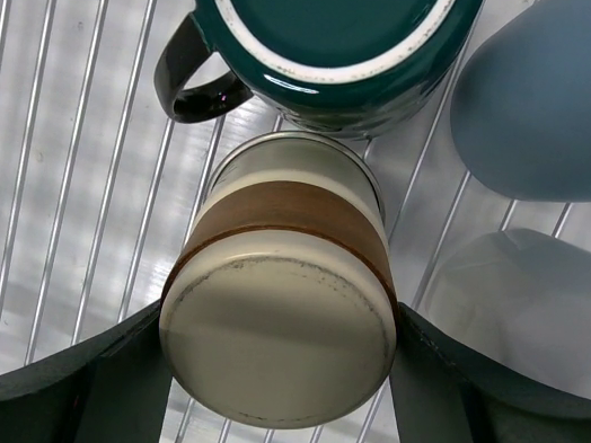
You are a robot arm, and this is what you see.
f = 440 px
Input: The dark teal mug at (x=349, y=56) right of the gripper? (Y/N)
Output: Y
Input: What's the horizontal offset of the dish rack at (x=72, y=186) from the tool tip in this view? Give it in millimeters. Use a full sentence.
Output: The side offset from the fingertips to the dish rack at (x=72, y=186) works out to 137 millimeters to the left.
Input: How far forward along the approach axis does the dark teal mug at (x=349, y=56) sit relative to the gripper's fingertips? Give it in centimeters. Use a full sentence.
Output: Only counting the approach direction, the dark teal mug at (x=349, y=56) is forward of the fingertip plane by 3.3 centimeters.
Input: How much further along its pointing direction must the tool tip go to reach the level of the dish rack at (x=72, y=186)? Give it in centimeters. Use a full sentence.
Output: The dish rack at (x=72, y=186) lies ahead of the gripper tips, along the gripper axis, by 12.3 centimeters.
